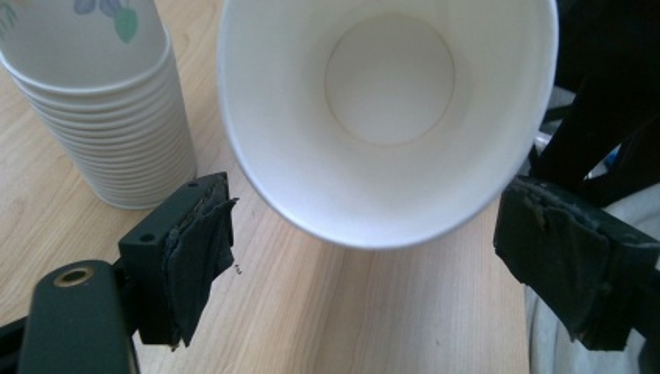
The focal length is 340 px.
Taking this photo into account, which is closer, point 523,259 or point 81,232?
point 523,259

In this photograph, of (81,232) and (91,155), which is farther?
(81,232)

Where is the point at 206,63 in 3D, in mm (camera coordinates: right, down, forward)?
(-116, -118, 320)

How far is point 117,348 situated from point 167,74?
6.19 inches

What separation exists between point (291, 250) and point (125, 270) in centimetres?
16.9

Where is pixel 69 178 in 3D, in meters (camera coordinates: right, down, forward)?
(-0.179, -0.006, 0.231)

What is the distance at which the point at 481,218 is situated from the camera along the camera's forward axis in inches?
10.88

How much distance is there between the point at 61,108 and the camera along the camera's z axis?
0.499ft

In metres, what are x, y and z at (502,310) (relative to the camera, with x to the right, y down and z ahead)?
(0.122, 0.087, 0.234)

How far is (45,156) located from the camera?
237 mm

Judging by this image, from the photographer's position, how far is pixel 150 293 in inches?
2.60

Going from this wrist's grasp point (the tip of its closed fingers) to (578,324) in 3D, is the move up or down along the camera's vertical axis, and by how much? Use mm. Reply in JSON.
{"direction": "down", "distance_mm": 22}

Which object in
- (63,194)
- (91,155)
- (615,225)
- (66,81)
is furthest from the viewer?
(63,194)

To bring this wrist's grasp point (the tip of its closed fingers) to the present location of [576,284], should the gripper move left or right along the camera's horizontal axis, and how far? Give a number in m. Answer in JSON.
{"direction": "right", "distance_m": 0.041}

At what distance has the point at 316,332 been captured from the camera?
204mm

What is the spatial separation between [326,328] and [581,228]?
0.168 meters

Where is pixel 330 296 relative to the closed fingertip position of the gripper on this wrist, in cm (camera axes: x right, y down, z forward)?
(-0.9, 6.5, 10.6)

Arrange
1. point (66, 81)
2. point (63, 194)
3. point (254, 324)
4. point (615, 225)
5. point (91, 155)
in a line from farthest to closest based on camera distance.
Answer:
1. point (63, 194)
2. point (254, 324)
3. point (91, 155)
4. point (66, 81)
5. point (615, 225)

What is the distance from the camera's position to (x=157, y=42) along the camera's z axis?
0.161 meters

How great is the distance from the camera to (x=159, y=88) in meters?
0.171

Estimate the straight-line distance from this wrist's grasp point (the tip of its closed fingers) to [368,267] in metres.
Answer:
0.133

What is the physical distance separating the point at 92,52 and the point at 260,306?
15.7 cm

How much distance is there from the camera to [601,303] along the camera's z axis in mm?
65

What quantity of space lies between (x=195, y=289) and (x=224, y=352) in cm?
13.7

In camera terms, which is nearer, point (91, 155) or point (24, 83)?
point (24, 83)

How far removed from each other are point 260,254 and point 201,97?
0.157 meters

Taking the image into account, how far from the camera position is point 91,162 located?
0.613ft
